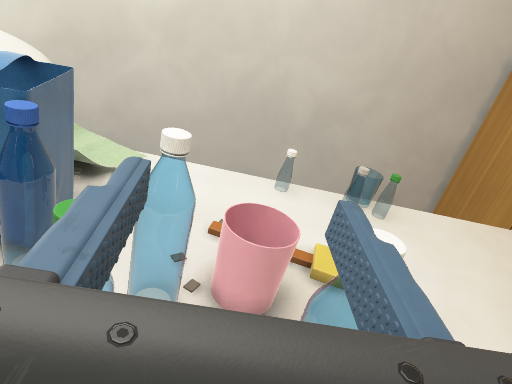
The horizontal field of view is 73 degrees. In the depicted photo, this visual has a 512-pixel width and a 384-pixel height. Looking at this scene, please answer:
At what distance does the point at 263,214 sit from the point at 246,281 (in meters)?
0.115

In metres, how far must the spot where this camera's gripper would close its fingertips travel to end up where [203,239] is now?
0.500

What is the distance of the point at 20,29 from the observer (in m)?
1.409

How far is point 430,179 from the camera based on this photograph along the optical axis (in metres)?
1.788

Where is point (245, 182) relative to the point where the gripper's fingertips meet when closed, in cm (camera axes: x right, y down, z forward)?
(-2.1, -2.8, 73.7)

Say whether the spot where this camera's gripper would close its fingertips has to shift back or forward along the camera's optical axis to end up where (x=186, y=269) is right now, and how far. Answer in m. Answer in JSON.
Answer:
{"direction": "forward", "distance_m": 0.404}

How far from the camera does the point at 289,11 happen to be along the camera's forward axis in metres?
1.409

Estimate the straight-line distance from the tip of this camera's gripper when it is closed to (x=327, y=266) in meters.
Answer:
0.497

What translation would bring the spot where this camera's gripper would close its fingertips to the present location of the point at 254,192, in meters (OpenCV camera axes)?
(0.002, -0.002, 0.700)

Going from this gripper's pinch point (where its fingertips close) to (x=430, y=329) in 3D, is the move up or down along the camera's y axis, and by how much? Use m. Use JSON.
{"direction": "down", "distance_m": 0.033}

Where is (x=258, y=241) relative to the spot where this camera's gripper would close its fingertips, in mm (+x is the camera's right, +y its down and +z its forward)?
(9, 76, 406)

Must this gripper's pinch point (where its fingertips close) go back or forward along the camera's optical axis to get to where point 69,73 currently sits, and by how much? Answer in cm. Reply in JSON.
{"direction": "forward", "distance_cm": 37.1}

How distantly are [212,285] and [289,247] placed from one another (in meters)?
0.142

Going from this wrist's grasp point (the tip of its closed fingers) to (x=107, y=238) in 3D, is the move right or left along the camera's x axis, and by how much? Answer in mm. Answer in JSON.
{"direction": "left", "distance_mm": 36}

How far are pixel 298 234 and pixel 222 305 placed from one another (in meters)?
0.150

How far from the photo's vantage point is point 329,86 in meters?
1.553

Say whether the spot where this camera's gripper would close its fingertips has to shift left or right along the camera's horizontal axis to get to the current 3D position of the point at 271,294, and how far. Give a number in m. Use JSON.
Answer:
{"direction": "right", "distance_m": 0.028}

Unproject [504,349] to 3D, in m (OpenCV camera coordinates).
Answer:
(0.411, 0.260, 0.575)

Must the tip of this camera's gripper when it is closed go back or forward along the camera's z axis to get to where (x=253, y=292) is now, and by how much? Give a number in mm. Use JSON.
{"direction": "forward", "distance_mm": 323}

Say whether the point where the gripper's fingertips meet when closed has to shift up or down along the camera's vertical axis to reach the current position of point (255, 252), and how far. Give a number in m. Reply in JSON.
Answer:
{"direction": "down", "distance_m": 0.073}
